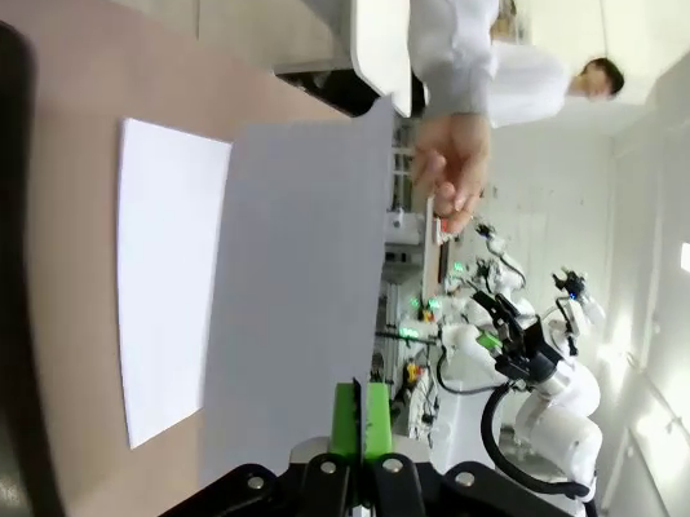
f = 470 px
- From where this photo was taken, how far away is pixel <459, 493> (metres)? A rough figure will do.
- 0.1 m
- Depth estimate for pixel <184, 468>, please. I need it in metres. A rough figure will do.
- 0.5 m
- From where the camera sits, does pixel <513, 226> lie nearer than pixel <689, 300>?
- No
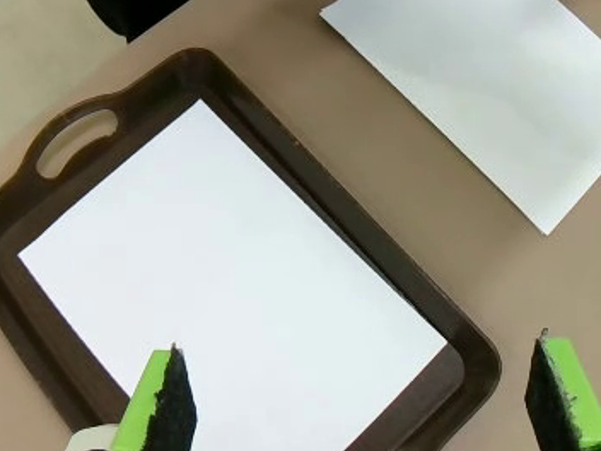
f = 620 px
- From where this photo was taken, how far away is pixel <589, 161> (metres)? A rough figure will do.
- 0.5 m
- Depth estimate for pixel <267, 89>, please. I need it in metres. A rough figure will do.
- 0.5 m
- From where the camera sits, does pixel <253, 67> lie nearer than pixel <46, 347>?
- No
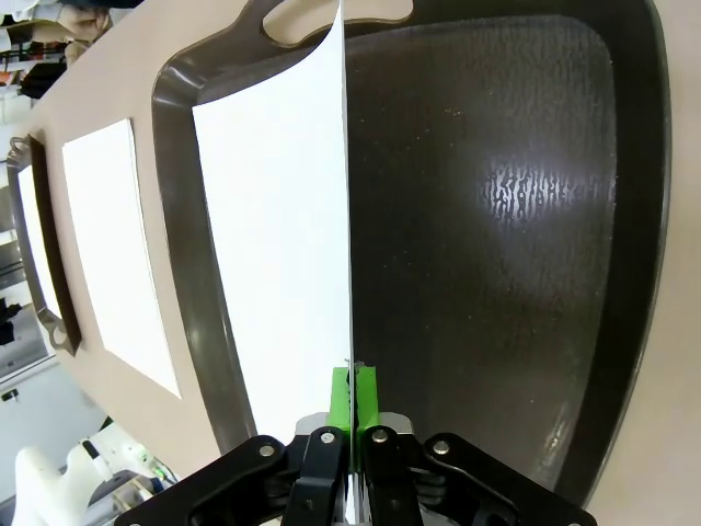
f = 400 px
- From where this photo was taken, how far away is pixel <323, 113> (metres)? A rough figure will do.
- 0.2 m
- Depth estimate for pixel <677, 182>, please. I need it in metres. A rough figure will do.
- 0.1 m
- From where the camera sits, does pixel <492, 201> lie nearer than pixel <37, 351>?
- Yes
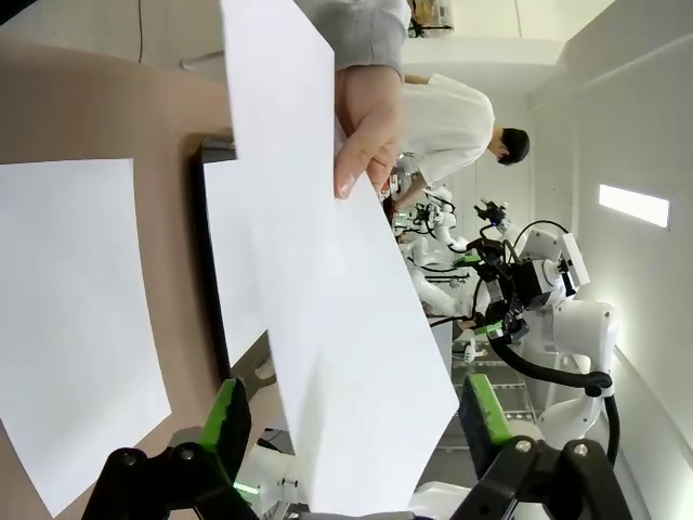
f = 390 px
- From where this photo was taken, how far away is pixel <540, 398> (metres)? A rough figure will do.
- 4.3 m
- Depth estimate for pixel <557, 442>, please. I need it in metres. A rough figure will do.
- 0.6 m
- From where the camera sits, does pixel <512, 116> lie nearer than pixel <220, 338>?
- No
